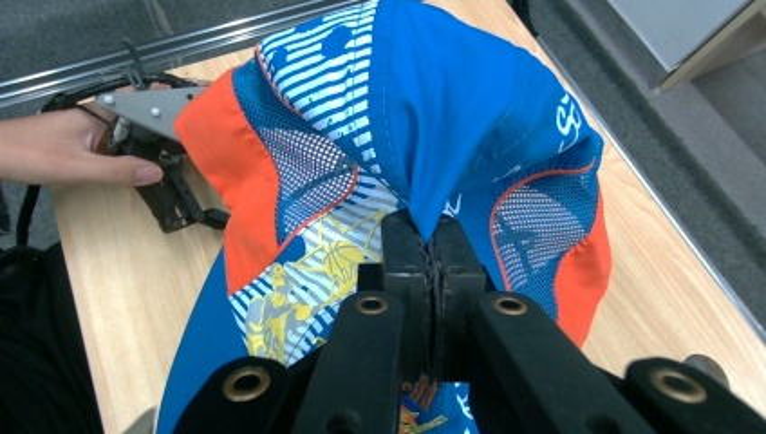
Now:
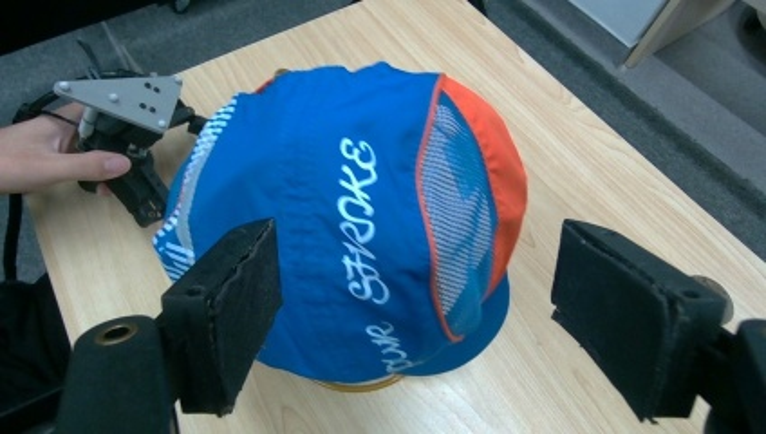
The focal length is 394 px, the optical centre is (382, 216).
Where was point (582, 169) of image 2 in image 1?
[608, 226]
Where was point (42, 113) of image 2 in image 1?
[76, 106]
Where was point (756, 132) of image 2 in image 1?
out of view
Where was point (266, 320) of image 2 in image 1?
on the gripper
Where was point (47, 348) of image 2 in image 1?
[57, 327]
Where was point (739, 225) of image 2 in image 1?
[738, 270]
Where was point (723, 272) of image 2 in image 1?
[727, 355]
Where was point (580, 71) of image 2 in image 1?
[613, 87]
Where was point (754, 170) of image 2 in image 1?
[764, 218]
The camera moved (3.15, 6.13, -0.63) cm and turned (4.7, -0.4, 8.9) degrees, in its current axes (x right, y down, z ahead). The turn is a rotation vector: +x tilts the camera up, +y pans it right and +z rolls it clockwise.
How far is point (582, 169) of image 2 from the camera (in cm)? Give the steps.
Same point in image 1: (608, 226)
Lens distortion: small
With the camera's turn undone = (608, 226) rotated by (-4.7, 0.4, -8.9) degrees = (613, 223)
Parallax in y = 223 - 169 = 54 px
Pixels from centre = 223 - 216 = 7 px
Depth = (focal length * move down - pixels from centre * move ahead) / parallax = (394 * 6.13 - 7 * (-0.63)) / 54 = (2415.22 - (-4.41)) / 54 = 2419.63 / 54 = 44.8 cm
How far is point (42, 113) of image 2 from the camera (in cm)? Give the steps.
Same point in image 1: (76, 106)
Lens distortion: small
With the camera's turn undone = (76, 106) rotated by (-4.7, 0.4, -8.9) degrees = (74, 188)
Parallax in y = 188 - 113 = 75 px
Pixels from centre = 188 - 216 = -28 px
Depth = (focal length * move down - pixels from centre * move ahead) / parallax = (394 * 6.13 - (-28) * (-0.63)) / 75 = (2415.22 - 17.64) / 75 = 2397.58 / 75 = 32.0 cm
